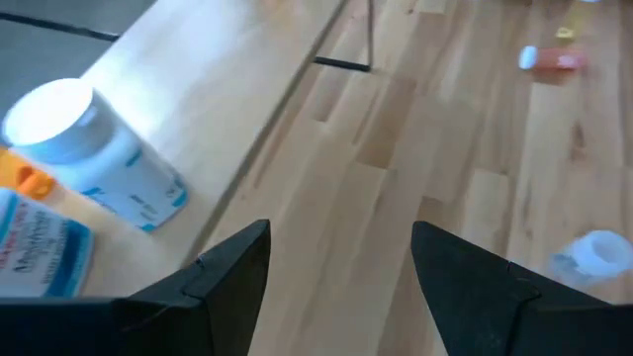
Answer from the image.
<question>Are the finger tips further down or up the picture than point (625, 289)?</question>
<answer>Up.</answer>
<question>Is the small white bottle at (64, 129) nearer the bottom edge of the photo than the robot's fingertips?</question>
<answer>No.</answer>
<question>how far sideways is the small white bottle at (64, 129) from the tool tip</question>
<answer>Left 11.6 cm.</answer>
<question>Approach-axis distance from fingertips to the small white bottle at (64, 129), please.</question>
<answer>~3.5 cm.</answer>
